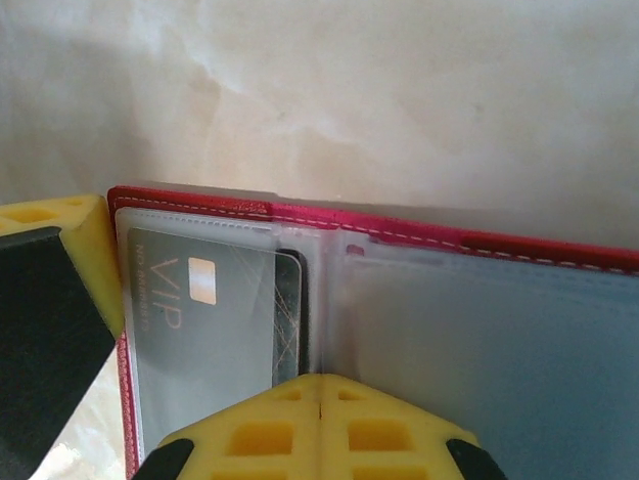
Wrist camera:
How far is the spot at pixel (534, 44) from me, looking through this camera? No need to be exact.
6 cm
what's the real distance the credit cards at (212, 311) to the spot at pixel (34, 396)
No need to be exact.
4 cm
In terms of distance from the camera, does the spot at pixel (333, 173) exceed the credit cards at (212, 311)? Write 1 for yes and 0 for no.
0
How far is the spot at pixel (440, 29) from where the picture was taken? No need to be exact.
7 cm
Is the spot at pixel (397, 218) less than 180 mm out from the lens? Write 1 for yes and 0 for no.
1
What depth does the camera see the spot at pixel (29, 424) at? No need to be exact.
9 cm
